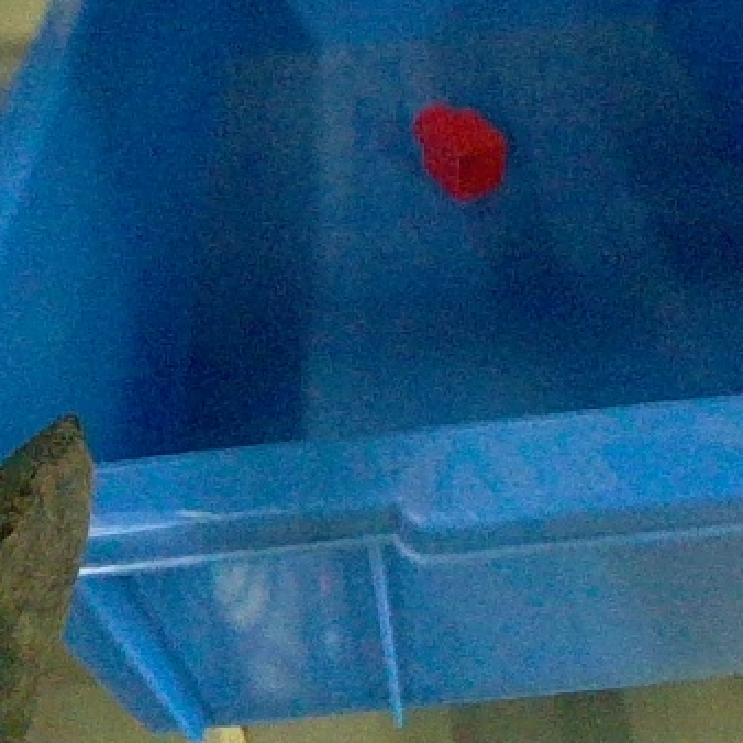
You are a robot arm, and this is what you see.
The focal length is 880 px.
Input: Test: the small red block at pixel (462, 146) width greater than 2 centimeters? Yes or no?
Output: yes
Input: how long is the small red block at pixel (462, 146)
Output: 6.4 centimeters
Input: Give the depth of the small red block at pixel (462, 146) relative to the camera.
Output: 49.0 centimeters
